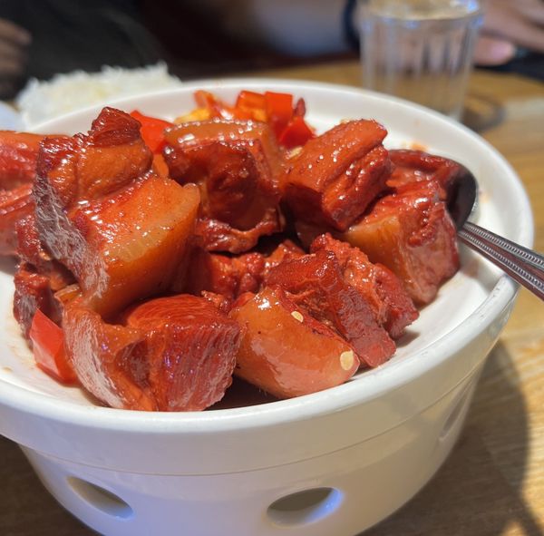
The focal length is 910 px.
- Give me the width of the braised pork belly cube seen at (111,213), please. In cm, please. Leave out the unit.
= 4.7
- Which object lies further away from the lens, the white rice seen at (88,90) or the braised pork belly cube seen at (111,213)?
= white rice
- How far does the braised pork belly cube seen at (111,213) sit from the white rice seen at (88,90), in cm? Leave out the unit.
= 25.3
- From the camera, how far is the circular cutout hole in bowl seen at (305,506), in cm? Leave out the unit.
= 27.8
